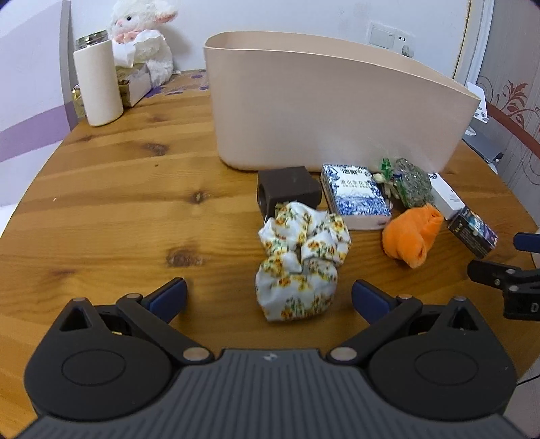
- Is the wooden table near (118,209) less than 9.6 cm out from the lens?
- No
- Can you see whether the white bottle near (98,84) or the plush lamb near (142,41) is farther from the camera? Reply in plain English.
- Looks like the plush lamb.
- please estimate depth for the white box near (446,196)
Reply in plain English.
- Maybe 21.8 cm.
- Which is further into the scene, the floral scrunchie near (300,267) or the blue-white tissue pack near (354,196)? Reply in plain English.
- Probably the blue-white tissue pack.
